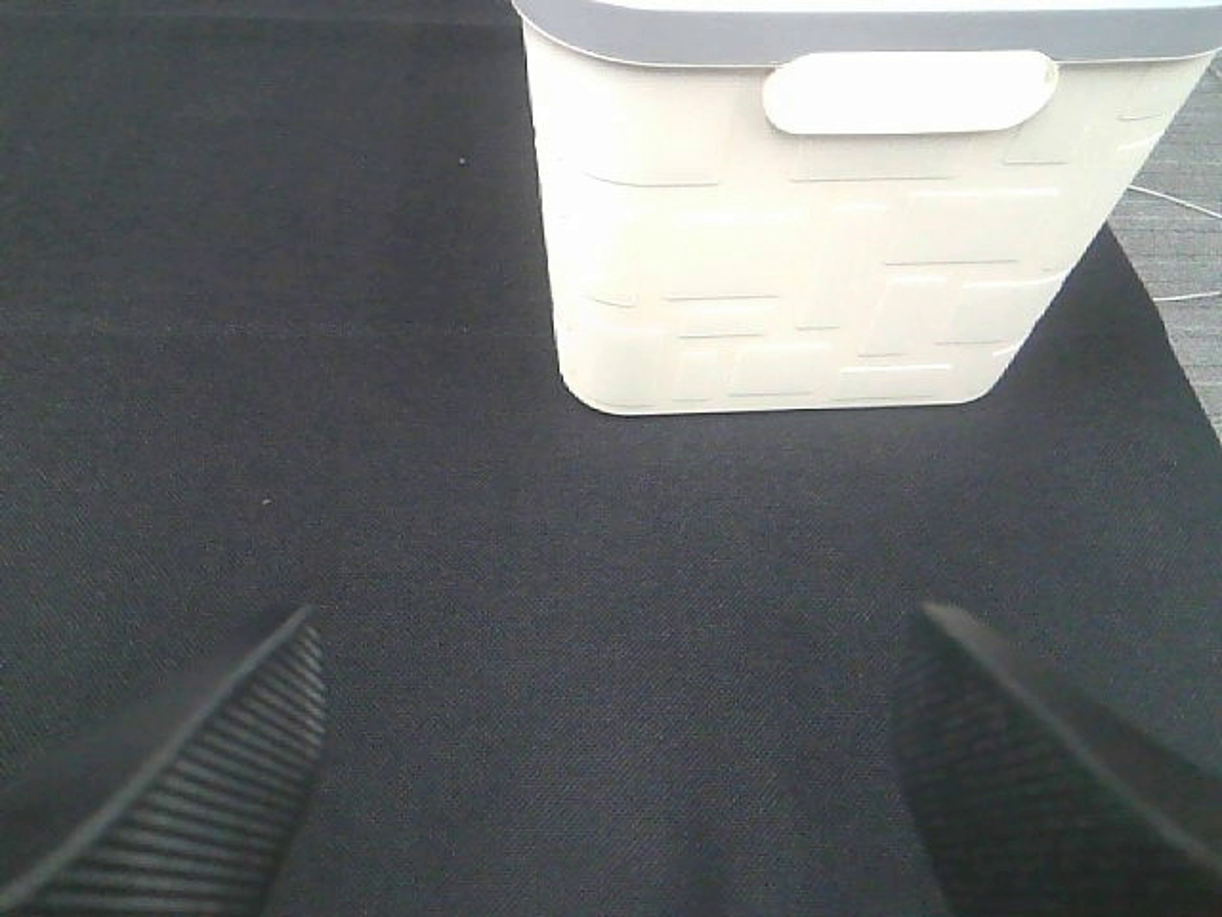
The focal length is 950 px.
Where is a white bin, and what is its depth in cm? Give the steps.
Position in the image: (802, 287)
Edge pixels: (543, 208), (1114, 208)
Span in pixels = 1114 - 543 = 571 px
Real span ~ 19.5 cm
Depth = focal length * real span / span in pixels = 950 * 19.5 / 571 = 32.4 cm
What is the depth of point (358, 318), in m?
0.441
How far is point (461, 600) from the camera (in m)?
0.355
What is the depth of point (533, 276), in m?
0.464
